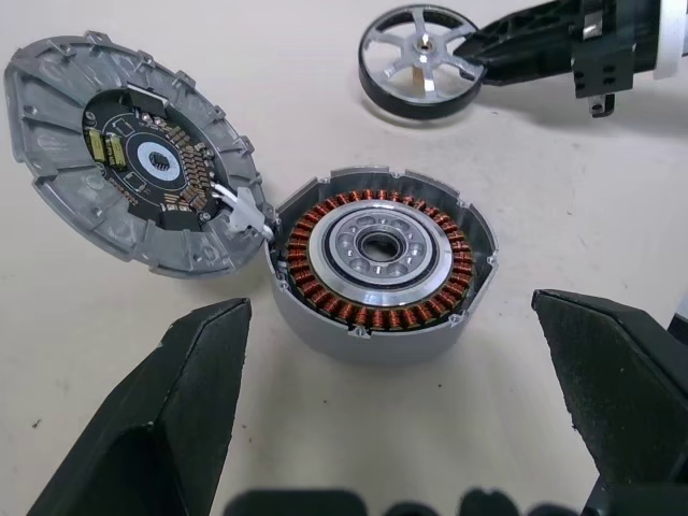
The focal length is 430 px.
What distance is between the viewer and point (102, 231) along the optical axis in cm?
10.3

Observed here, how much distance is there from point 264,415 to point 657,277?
182mm

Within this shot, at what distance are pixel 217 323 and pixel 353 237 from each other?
84 mm

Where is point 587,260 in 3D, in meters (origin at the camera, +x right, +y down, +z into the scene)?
(0.113, 0.000, 0.197)

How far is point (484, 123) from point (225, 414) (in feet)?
0.768

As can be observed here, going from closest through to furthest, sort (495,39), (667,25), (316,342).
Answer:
(316,342) → (667,25) → (495,39)

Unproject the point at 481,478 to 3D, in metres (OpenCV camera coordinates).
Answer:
(0.043, 0.070, 0.135)

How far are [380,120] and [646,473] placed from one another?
226mm

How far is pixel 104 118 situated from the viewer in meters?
0.122

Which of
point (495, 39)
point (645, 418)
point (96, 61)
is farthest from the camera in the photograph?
point (495, 39)

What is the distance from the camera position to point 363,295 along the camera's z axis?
0.477 feet

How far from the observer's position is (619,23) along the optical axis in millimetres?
197

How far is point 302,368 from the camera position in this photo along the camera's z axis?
15.5cm

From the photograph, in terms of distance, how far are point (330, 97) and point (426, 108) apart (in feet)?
0.211

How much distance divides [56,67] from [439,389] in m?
0.154

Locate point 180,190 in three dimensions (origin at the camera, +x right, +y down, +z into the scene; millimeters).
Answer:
(-52, -22, 135)

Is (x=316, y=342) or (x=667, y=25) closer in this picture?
(x=316, y=342)

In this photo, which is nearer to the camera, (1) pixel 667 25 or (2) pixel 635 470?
(2) pixel 635 470

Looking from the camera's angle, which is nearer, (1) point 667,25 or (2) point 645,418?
(2) point 645,418

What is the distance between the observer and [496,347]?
16.6cm

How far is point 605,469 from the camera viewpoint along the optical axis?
7.6cm

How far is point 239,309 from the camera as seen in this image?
10.1 centimetres

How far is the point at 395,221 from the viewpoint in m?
0.168
